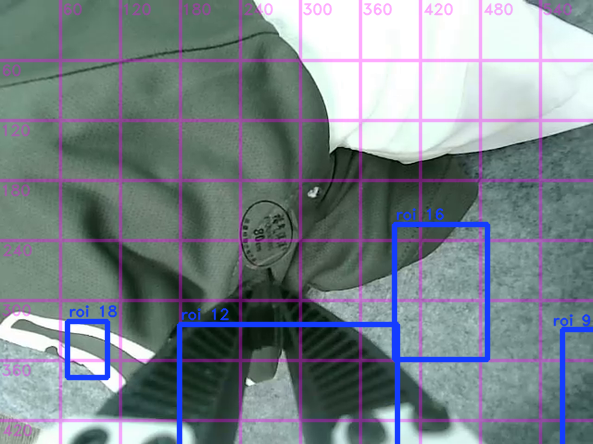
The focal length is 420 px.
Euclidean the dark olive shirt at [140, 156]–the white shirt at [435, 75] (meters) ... 0.121
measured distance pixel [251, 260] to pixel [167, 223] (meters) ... 0.036
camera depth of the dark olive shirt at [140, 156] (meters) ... 0.145
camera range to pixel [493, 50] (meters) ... 0.171
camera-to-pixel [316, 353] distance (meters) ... 0.098
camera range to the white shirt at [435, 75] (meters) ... 0.173
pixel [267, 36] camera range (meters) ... 0.156
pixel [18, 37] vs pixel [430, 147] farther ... pixel [430, 147]
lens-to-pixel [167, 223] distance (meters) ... 0.154
